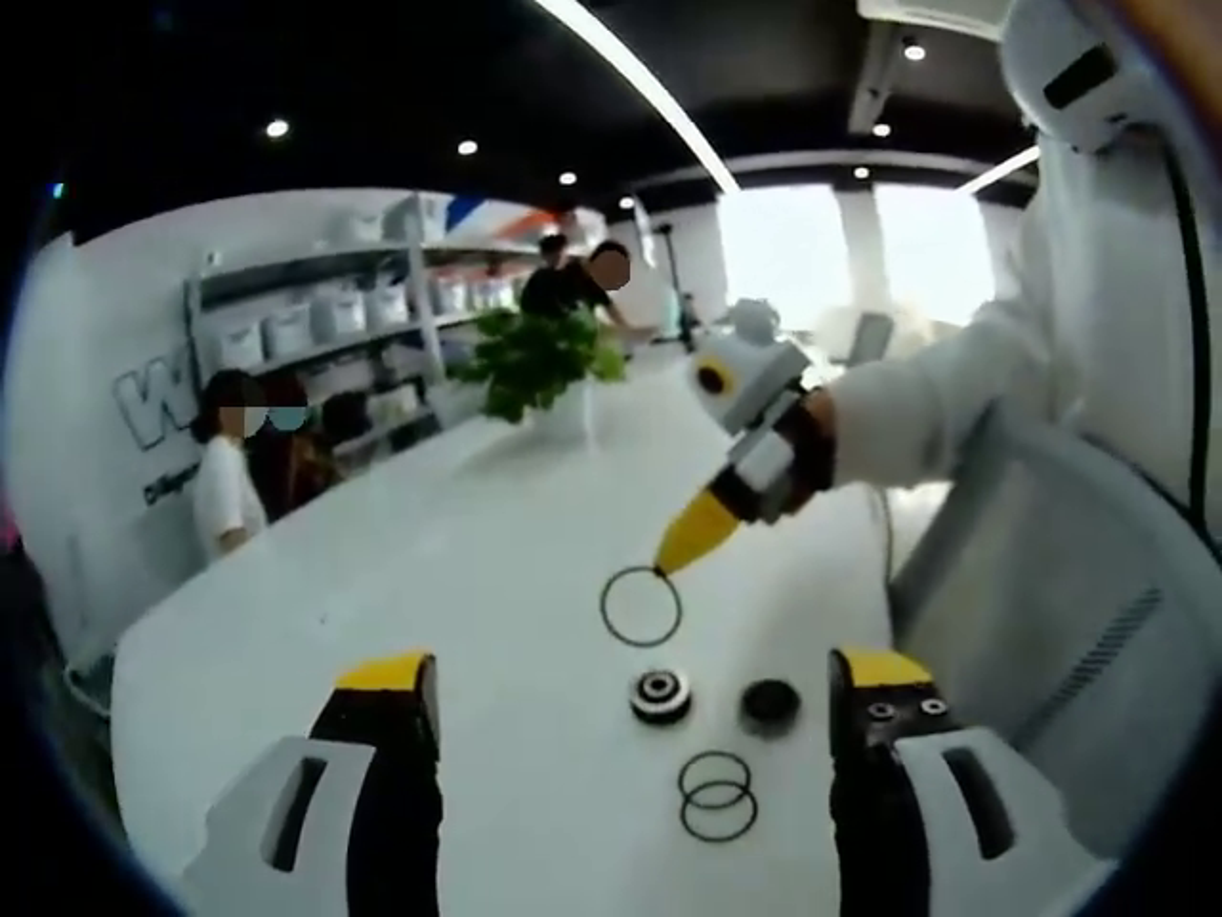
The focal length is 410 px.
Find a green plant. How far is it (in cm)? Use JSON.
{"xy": [527, 358], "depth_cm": 77.8}
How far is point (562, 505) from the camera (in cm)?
59.0
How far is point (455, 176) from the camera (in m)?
2.636
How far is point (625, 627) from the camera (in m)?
0.337
